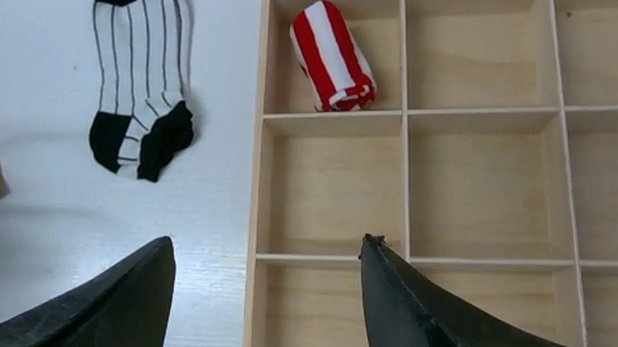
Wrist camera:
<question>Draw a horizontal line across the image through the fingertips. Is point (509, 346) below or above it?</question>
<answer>below</answer>
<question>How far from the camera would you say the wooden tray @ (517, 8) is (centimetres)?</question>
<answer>42.8 cm</answer>
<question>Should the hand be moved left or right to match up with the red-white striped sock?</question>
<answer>right</answer>
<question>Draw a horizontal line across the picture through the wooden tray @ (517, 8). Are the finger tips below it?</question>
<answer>yes</answer>
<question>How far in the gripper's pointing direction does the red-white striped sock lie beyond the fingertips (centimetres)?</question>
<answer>25.4 cm</answer>
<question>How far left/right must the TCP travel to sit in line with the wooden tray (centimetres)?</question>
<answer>right by 19.7 cm</answer>
